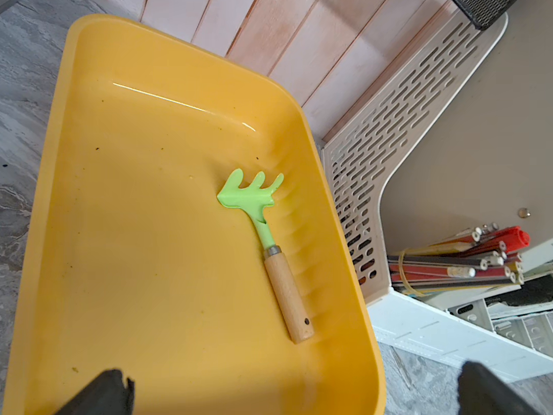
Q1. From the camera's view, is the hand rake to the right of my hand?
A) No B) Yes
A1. A

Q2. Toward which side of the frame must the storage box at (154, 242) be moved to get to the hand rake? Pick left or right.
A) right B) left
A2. A

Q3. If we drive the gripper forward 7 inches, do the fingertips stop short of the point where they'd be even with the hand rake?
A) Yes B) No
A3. A

